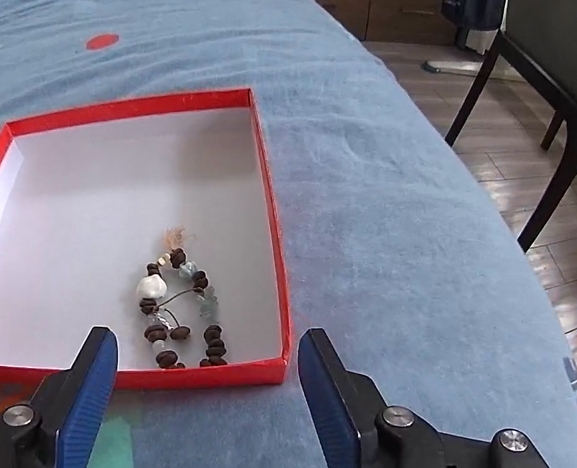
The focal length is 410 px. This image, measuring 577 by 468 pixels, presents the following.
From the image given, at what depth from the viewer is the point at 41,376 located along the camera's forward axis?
0.528 ft

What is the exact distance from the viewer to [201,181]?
0.280 meters

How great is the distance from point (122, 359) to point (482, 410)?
7.68 inches

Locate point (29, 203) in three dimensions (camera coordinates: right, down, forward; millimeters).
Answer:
(-190, -23, 260)

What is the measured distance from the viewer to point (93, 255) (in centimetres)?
23.8

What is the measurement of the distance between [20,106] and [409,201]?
1.239ft

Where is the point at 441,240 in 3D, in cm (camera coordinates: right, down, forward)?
(10.4, 0.4, 26.4)

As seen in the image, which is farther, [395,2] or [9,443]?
[395,2]

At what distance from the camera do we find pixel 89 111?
0.274 meters

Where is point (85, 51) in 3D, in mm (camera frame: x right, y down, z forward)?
(-240, -229, 424)

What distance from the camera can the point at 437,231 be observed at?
0.269 m

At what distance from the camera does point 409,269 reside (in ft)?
0.805

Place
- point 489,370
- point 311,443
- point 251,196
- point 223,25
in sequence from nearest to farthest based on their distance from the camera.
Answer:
point 311,443 < point 489,370 < point 251,196 < point 223,25

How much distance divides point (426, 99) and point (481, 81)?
1.306ft

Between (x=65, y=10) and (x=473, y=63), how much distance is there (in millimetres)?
1578

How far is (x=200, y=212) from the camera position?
0.861 feet

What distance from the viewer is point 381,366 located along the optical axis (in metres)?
0.201

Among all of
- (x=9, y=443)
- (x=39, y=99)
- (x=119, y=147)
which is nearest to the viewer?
(x=9, y=443)

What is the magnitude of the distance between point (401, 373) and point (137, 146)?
24.6 centimetres

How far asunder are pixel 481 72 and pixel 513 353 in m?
0.944

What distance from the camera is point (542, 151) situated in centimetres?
120.6

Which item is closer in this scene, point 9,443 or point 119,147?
point 9,443

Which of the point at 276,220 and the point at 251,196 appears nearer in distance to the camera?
the point at 276,220
